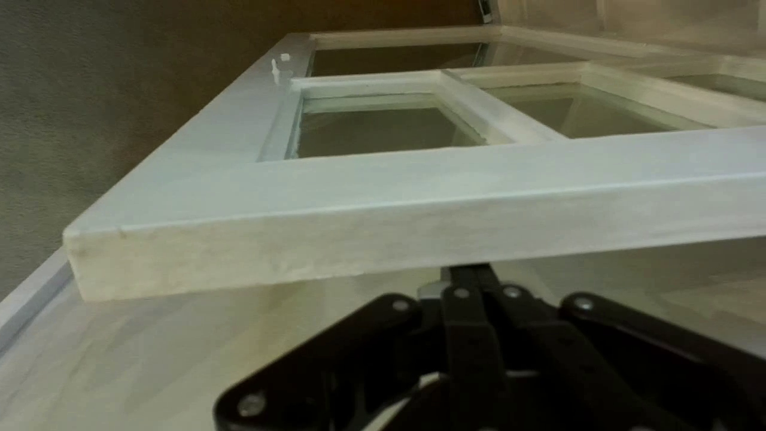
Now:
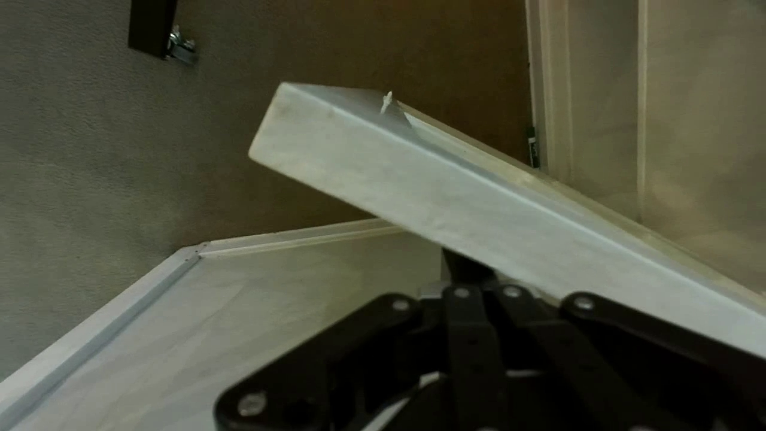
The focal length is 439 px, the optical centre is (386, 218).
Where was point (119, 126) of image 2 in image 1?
[12, 56]
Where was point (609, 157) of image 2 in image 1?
out of view
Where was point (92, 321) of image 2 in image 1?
[49, 262]
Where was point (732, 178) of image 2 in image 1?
out of view
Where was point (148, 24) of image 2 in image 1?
out of view
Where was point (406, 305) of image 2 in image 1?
on the gripper
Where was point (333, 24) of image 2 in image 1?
out of view
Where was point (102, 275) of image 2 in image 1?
[54, 228]
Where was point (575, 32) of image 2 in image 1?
out of view
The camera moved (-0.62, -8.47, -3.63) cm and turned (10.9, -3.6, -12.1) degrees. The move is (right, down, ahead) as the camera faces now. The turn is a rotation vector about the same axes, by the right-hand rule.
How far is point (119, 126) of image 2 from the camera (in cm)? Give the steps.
Match in image 1: (12, 56)
Lens distortion: small
With the camera's turn undone = (12, 56) rotated by (-10.9, 3.6, 12.1) degrees = (107, 87)
Parallax in y = 87 - 126 = -39 px
Pixels from centre = 87 - 218 = -131 px
Depth = (focal length · move down - pixels from centre · move ahead) / parallax = (439 · (-8.47) - (-131) · (-3.63)) / (-39) = (-3718.33 - 475.53) / (-39) = -4193.86 / (-39) = 107.5 cm
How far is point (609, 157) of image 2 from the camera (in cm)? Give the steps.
Match in image 1: out of view, so can't triangulate
Depth by eye ≈ 95.4 cm
